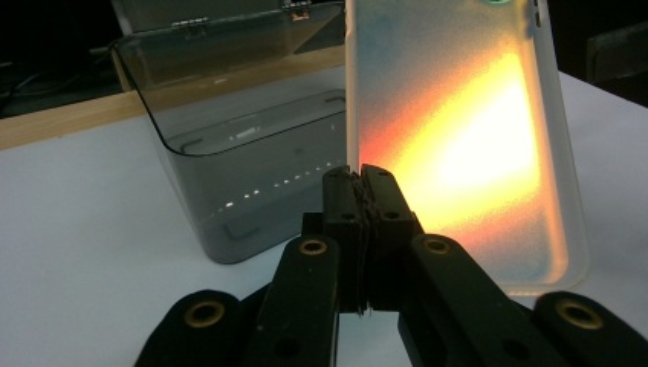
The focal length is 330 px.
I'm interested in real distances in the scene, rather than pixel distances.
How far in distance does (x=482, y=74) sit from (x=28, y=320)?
276 mm

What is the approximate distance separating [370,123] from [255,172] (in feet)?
0.285

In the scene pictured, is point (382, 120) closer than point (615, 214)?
Yes

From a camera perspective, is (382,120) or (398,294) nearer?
(398,294)

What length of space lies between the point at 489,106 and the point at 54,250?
0.926 feet

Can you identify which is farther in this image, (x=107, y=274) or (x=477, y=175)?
(x=107, y=274)

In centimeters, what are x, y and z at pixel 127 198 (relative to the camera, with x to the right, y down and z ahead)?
(-15.9, 1.1, 26.6)

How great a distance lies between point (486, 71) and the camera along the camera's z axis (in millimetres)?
127

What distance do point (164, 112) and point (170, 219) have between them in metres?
0.154

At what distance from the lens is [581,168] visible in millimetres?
324

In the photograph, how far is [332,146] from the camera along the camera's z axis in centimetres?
20.7

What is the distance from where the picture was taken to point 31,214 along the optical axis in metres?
0.250

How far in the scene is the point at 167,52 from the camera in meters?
0.273

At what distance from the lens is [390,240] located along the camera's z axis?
0.068 metres

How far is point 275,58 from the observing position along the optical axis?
34.3 centimetres

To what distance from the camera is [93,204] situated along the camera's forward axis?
0.261 meters

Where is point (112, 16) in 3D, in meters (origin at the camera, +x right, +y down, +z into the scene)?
(-0.911, -0.722, 1.415)

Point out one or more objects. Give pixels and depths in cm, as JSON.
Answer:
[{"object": "case", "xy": [459, 138], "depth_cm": 11.8}]
